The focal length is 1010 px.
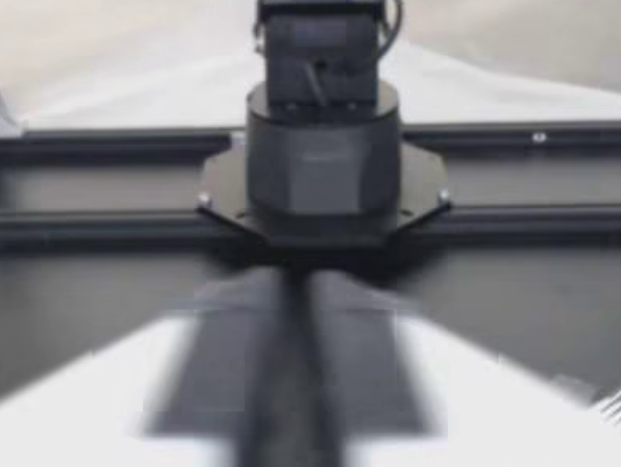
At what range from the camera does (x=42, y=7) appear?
1.026 metres

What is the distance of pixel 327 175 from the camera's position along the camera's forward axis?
78.4 centimetres

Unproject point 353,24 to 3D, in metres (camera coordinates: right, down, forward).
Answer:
(0.031, -0.150, 0.741)

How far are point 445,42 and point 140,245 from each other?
1.602ft

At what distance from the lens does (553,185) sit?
918mm

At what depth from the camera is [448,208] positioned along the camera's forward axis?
83.7cm

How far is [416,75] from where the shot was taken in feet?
3.759

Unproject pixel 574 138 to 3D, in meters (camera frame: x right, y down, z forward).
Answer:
(0.258, -0.092, 1.003)

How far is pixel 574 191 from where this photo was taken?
0.904 metres

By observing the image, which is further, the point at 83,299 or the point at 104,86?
the point at 104,86

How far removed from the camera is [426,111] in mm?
1085

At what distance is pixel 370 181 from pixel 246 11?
1.180ft

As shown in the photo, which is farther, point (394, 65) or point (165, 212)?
point (394, 65)

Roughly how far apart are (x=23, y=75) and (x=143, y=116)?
129 mm

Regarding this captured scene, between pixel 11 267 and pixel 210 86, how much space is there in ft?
1.220

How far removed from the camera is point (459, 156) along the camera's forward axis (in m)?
0.977

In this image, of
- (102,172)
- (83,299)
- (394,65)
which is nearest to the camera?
(83,299)

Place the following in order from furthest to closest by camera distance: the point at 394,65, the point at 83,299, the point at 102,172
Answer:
the point at 394,65 → the point at 102,172 → the point at 83,299

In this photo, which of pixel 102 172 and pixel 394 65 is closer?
pixel 102 172

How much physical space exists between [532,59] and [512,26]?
4.4 centimetres

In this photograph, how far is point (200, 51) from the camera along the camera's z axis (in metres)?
1.082

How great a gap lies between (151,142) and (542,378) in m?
0.486

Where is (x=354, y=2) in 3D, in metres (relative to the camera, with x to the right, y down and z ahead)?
(0.031, -0.163, 0.725)
